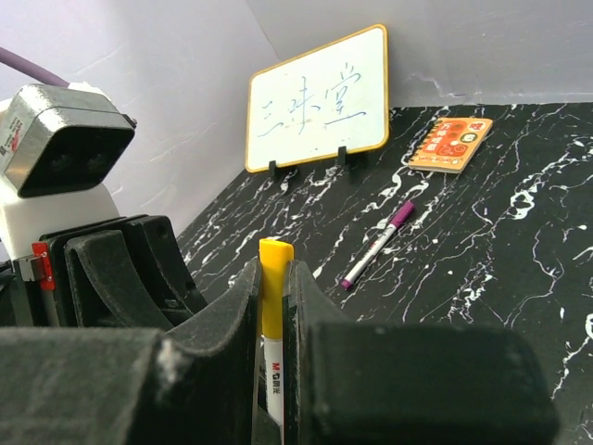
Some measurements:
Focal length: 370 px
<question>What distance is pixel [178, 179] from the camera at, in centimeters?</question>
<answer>75.9 cm</answer>
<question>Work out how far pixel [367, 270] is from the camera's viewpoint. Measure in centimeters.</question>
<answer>43.7 cm</answer>
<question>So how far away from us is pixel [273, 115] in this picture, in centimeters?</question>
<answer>70.0 cm</answer>
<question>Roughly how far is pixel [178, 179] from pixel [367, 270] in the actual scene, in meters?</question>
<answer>0.486 m</answer>
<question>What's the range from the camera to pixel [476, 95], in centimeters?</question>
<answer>56.0 cm</answer>
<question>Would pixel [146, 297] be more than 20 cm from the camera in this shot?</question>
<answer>Nope</answer>
